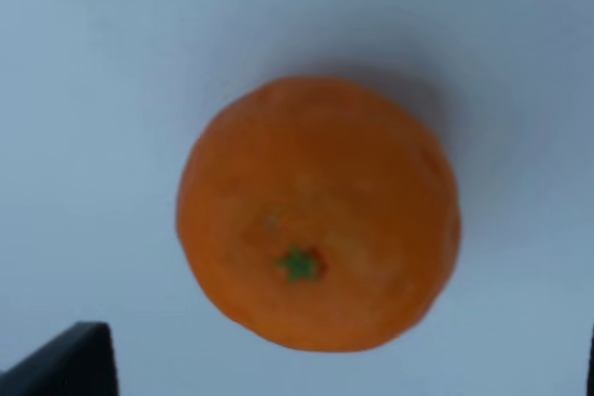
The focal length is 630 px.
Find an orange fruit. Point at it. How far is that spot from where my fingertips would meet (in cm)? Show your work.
Where the fingertips would meet: pixel (348, 346), depth ≈ 12.0 cm
Orange fruit: pixel (317, 215), depth ≈ 14.7 cm
Ahead = object depth - fingertip depth = 14.7 - 12.0 = 2.7 cm
Right of the fingertips ≈ -0.7 cm
Down from the fingertips ≈ -2.4 cm
Total distance = √(ahead² + right² + down²) = √(2.7² + (-0.7)² + (-2.4)²) = 3.7 cm
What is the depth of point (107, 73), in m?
0.194
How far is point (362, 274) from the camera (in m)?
0.151
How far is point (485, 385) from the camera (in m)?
0.238
